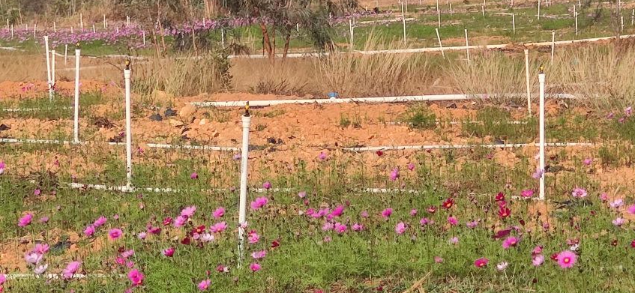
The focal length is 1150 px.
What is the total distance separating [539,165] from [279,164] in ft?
6.42

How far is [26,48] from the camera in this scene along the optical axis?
1179 inches

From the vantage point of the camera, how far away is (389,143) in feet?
31.2

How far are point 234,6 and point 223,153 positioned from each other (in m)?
7.27

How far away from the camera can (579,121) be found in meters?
10.3

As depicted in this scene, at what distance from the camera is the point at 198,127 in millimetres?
10260

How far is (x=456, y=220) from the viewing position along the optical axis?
627cm

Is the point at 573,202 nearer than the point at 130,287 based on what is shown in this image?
No

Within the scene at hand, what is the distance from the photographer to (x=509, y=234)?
5741mm

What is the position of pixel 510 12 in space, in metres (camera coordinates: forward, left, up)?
(33.01, -5.49, 3.82)

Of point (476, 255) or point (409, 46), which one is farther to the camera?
point (409, 46)

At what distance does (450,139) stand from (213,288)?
474 centimetres

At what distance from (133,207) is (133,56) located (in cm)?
1090

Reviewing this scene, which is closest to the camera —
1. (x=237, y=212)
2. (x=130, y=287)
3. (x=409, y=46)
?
(x=130, y=287)

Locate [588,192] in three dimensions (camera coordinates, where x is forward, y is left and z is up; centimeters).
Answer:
(713, -166, -28)

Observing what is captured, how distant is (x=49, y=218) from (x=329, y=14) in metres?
9.93

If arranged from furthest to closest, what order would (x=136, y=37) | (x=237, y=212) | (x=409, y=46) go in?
(x=136, y=37) → (x=409, y=46) → (x=237, y=212)

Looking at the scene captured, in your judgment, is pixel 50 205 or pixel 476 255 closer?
pixel 476 255

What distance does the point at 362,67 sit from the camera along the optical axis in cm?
1368

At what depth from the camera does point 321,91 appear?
13.2 m

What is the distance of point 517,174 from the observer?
7.67 m

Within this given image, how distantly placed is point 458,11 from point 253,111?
24.9 m

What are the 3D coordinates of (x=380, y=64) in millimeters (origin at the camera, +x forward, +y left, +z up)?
(13695, -742, 977)
